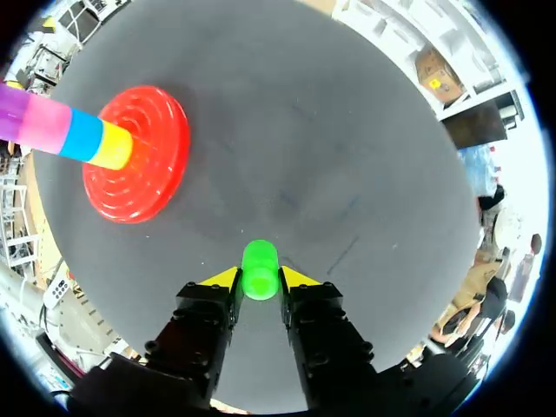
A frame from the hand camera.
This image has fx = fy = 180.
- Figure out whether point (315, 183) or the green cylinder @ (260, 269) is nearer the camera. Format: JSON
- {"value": "green cylinder @ (260, 269)"}
